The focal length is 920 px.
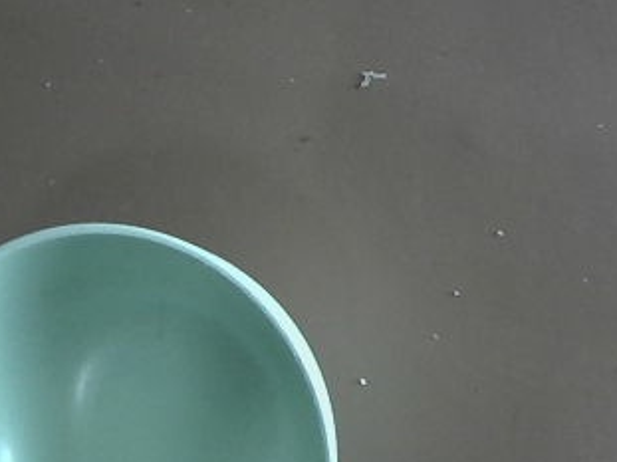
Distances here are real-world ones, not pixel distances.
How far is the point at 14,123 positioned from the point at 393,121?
0.133 meters

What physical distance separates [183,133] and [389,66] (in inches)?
2.92

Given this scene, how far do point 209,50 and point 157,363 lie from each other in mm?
105

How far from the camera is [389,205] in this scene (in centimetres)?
30.2

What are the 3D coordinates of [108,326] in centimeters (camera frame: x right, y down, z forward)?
(-6.4, 3.0, 31.0)

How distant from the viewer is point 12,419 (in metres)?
0.308

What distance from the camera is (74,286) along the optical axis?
0.295 meters

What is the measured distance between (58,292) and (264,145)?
0.079m

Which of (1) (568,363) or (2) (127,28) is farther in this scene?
(2) (127,28)

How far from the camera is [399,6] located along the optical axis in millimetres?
297

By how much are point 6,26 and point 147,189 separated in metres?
0.076

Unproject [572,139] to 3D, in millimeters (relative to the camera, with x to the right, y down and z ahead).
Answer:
(84, -29, 286)

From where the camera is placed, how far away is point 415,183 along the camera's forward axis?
299 mm

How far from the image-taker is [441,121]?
11.65 inches

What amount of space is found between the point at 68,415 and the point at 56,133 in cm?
9.5

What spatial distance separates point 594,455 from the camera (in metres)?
0.289

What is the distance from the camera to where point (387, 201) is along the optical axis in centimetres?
30.2

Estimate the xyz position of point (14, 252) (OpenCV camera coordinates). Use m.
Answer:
(-0.083, 0.006, 0.275)

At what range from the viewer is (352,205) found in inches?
11.99

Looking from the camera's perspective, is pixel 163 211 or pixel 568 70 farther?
pixel 163 211
